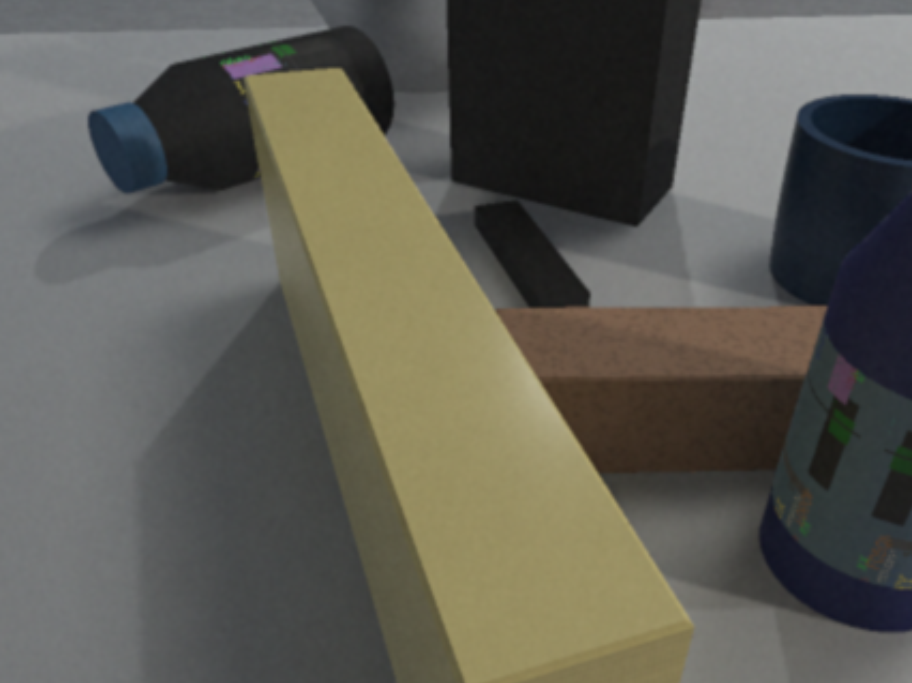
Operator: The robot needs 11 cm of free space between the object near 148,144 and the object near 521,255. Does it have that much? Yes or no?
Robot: no
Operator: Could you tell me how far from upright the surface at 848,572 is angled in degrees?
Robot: 1
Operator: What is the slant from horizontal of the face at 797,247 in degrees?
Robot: 86
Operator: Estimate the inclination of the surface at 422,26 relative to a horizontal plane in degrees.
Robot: 61
